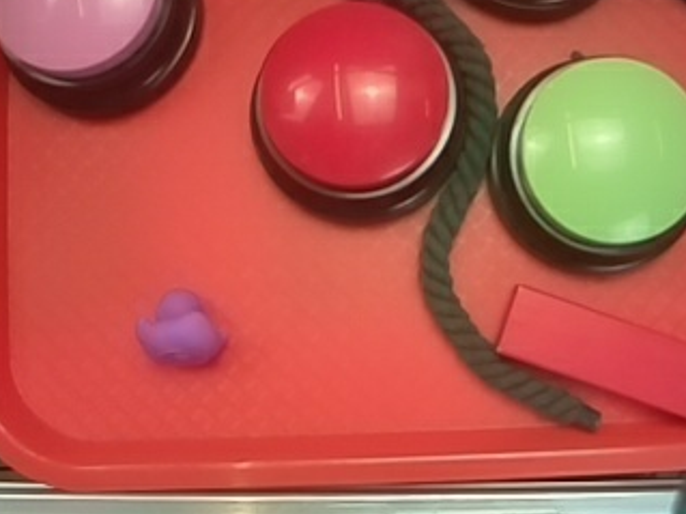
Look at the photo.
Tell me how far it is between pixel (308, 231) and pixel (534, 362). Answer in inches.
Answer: about 4.2 in
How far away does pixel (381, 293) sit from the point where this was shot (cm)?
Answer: about 29.3 cm
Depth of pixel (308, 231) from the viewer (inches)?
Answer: about 11.8 in
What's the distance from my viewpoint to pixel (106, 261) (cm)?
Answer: about 30.5 cm
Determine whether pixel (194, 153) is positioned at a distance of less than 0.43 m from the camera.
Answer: yes
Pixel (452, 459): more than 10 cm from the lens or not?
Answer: yes
